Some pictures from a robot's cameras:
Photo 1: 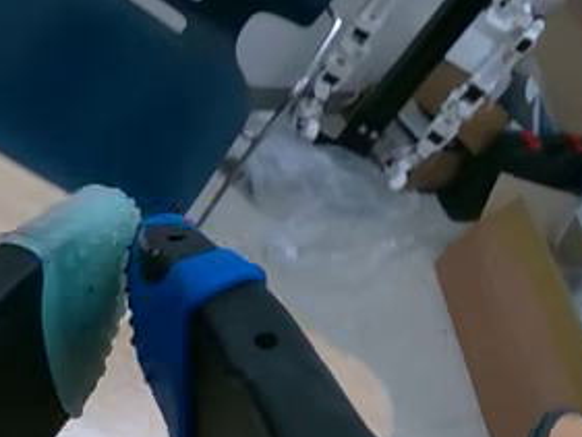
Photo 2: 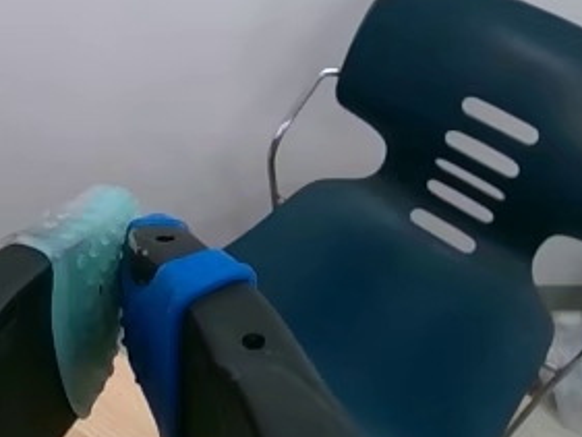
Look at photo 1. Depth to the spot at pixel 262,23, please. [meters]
Roughly 1.73 meters
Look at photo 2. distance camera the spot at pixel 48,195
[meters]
Roughly 1.33 meters
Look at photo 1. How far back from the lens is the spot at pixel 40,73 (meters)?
Roughly 1.06 meters
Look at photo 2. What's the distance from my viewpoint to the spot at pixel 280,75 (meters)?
Roughly 1.28 meters
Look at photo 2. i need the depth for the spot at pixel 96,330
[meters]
Roughly 0.12 meters
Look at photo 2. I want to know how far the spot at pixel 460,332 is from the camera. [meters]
Roughly 1.15 meters
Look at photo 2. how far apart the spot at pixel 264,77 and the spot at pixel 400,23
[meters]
Roughly 0.25 meters
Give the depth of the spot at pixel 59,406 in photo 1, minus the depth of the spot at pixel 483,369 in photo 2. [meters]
-1.00 meters
